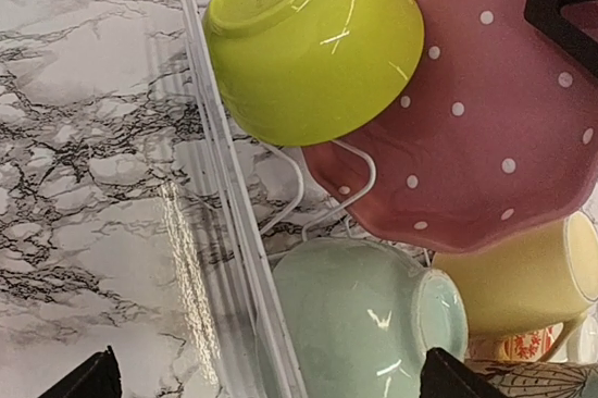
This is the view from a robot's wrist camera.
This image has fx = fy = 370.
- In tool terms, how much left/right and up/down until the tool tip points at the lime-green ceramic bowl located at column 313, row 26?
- right 16 mm, then up 88 mm
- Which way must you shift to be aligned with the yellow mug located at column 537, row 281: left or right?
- right
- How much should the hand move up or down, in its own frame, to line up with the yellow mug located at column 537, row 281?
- down 23 mm
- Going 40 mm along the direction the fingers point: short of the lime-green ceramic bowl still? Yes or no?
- yes
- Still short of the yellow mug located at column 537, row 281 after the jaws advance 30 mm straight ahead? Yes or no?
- yes
